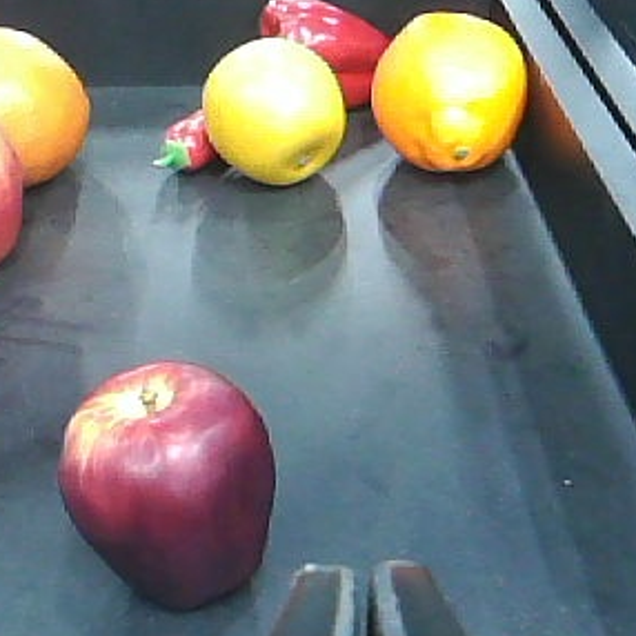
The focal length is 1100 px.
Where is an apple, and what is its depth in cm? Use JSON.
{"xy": [167, 481], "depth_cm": 35.7}
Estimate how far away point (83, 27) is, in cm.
75.9
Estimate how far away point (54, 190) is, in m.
0.66
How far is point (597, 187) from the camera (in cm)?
55.0
